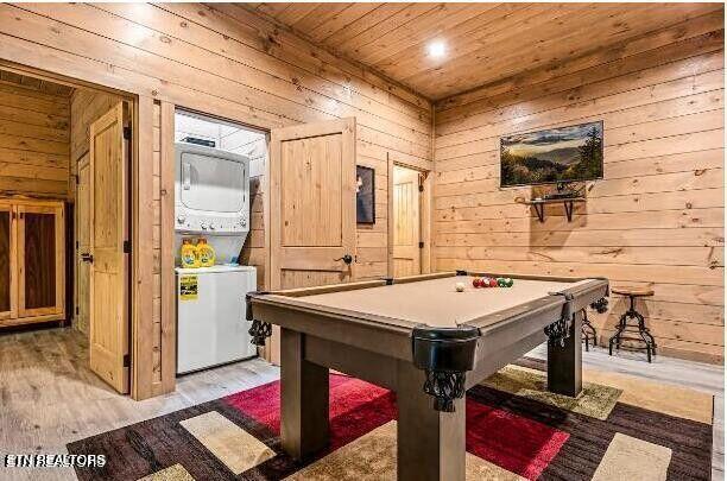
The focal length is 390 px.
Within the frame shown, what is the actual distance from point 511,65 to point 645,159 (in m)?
1.65

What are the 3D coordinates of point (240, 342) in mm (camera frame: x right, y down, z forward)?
(-1071, 890, 3410)

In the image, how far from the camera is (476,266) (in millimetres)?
4797

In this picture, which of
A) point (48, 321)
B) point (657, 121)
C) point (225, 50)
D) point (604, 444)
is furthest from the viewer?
point (48, 321)

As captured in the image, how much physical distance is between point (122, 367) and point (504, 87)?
4.64 metres

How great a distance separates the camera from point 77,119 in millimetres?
4750

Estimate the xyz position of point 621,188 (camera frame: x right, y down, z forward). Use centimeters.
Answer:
(250, -51, 379)

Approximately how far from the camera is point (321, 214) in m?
3.23

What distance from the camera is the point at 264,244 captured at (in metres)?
3.61

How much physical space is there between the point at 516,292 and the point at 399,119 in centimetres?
307

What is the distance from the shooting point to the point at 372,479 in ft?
5.52

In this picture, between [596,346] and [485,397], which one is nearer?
[485,397]

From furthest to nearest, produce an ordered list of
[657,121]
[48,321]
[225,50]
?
1. [48,321]
2. [657,121]
3. [225,50]

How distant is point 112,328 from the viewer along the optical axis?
2834mm

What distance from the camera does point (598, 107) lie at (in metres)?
3.94

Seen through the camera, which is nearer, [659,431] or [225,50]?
[659,431]

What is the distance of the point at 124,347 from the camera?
2.67m

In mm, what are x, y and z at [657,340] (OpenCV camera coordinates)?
(2694, 914, 3588)

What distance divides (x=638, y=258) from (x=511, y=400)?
7.22 ft

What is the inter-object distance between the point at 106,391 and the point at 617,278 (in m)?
4.43

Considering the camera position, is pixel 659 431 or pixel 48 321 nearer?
pixel 659 431

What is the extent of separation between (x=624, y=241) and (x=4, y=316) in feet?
20.9

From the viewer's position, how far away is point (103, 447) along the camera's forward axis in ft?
6.42
